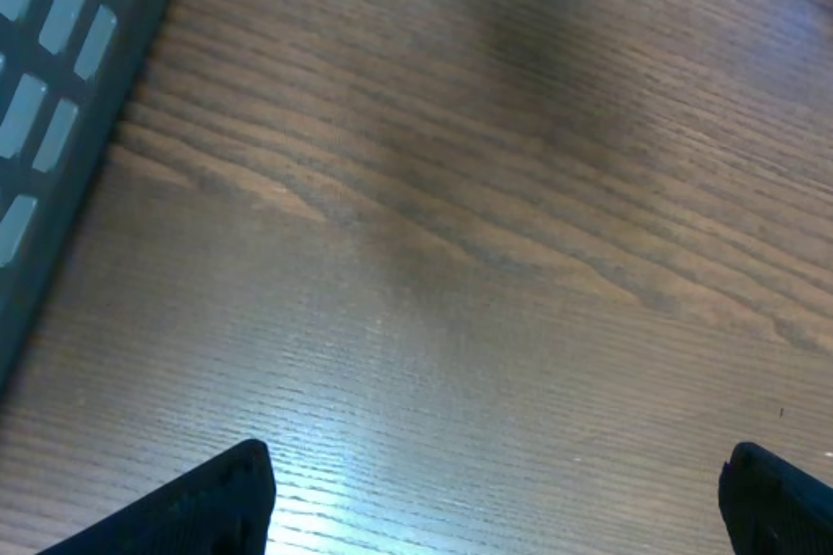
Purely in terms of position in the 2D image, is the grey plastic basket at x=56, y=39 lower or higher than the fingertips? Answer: higher
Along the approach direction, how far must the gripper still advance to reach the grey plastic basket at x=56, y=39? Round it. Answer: about 11 cm
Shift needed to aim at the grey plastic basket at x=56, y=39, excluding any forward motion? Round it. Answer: left 14 cm, up 7 cm
